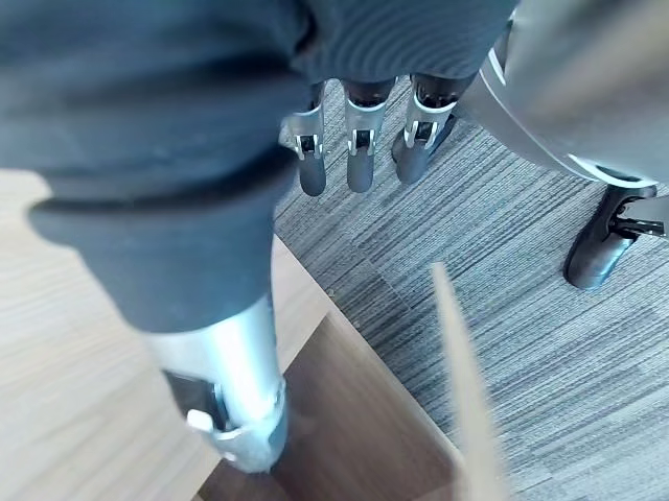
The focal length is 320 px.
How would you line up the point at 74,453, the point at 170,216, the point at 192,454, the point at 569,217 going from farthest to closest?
1. the point at 569,217
2. the point at 192,454
3. the point at 74,453
4. the point at 170,216

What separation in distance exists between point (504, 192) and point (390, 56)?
1.835 feet

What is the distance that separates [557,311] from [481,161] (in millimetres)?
297

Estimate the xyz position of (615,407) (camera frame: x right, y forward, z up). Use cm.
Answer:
(52.9, 57.0, -26.4)

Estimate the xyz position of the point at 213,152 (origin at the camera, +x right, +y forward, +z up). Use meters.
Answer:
(-0.017, 0.049, 0.017)

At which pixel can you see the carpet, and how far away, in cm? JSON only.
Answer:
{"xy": [544, 252], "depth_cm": 54.2}

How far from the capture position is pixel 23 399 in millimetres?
190

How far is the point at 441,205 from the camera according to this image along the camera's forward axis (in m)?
0.565

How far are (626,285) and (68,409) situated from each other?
742 millimetres

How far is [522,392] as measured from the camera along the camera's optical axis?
1.989ft

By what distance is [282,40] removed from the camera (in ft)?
0.170

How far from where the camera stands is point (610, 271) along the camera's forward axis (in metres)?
0.524

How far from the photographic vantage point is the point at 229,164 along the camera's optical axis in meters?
0.051

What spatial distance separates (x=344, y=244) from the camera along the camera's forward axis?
0.627m

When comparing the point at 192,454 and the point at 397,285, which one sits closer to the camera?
the point at 192,454

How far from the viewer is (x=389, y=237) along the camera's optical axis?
1.973 ft

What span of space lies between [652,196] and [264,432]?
65.3 centimetres

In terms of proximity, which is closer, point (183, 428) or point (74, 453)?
point (74, 453)
